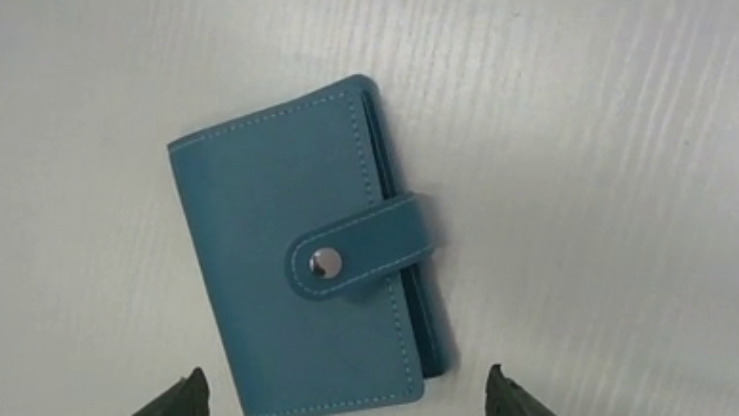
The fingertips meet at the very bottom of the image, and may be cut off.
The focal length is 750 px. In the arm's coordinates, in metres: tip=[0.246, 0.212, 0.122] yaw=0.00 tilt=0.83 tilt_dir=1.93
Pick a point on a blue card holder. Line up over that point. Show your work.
Blue card holder: pixel (308, 237)
Where the gripper would land: (474, 322)
Error right in the image: about -0.049 m
Error up in the image: about 0.029 m
Image right, in the arm's axes = (cos(yaw), sin(yaw)) = (cos(0.00), sin(0.00)) = (1.000, 0.000)
Image up, in the arm's axes = (-sin(yaw), cos(yaw)) = (0.000, 1.000)
Move = error right * image right + error up * image up = -0.049 * (1.000, 0.000) + 0.029 * (0.000, 1.000) = (-0.049, 0.029) m
Goal = tip + move = (0.246, 0.212) + (-0.049, 0.029) = (0.197, 0.241) m
Distance to move = sqrt((-0.049)^2 + 0.029^2) = 0.057 m
Lined up to begin with (within 0.02 m)? 0.057 >= 0.02, so no
